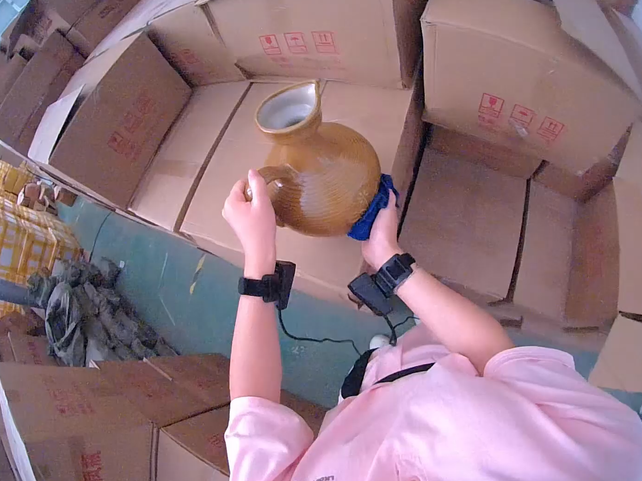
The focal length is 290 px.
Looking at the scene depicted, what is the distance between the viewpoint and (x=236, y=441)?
26.2cm

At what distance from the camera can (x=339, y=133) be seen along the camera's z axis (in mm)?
401

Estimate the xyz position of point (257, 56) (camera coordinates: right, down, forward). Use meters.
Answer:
(-0.173, -0.489, 0.630)

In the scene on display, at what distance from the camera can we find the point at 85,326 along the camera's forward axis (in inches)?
51.80

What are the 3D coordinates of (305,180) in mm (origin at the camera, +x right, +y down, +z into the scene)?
(-22, -86, 399)

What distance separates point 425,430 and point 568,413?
137mm

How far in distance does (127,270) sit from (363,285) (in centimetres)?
242.0

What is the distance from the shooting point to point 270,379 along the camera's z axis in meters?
0.35

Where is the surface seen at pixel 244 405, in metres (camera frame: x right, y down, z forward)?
(-0.097, 0.205, 0.303)

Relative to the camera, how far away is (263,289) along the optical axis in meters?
0.35

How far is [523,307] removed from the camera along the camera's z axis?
0.76 metres

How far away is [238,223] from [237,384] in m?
0.21

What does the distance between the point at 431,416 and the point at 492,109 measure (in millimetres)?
580

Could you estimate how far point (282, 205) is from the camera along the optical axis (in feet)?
1.40

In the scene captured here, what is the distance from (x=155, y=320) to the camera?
69.22 inches

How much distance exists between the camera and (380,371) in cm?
43.7
